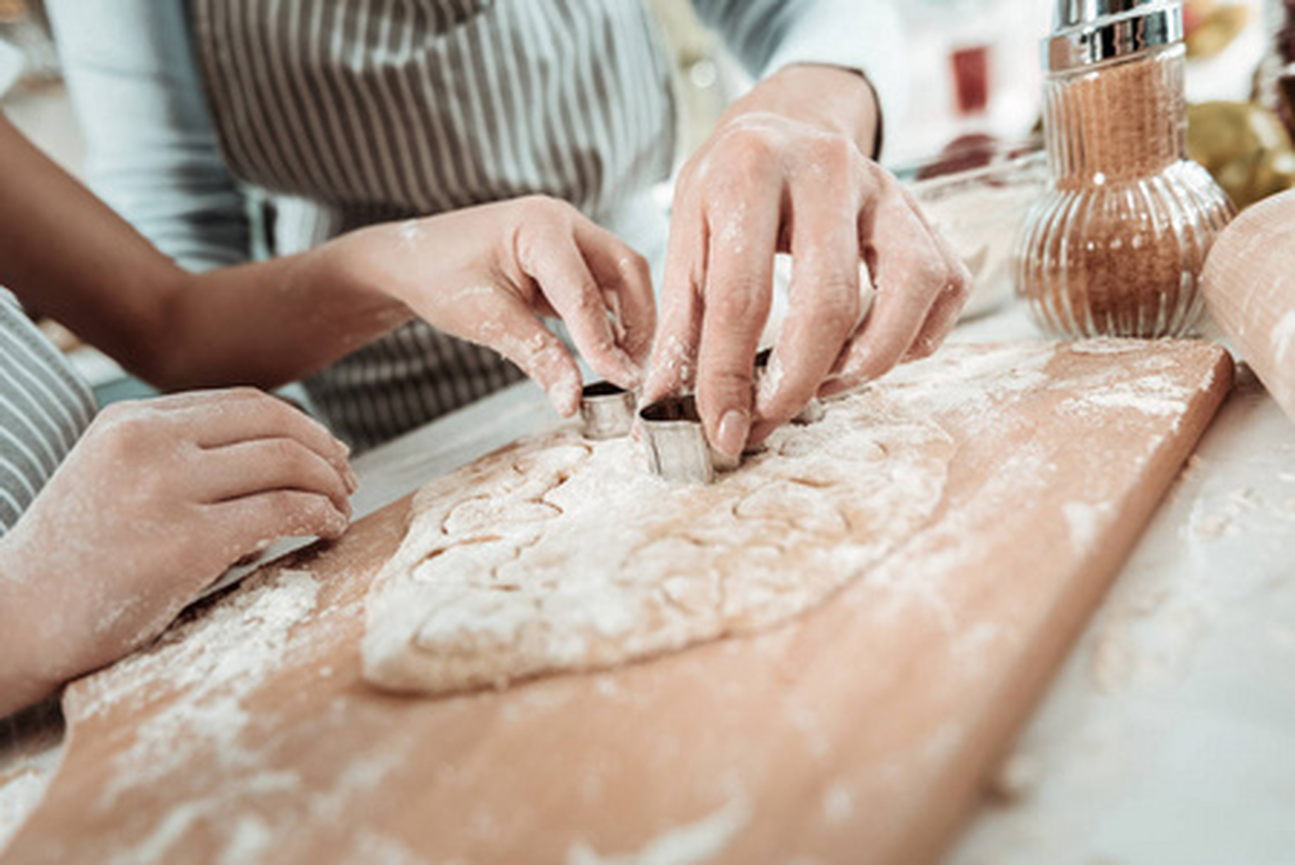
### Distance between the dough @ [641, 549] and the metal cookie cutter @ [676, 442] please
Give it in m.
Around 0.066 metres, point to point.

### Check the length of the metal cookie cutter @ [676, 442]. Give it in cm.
Probably 3.9 centimetres.

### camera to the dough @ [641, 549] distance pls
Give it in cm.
Estimated at 38.7 centimetres.

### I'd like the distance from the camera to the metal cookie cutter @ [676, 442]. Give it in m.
It's 0.436 metres away.

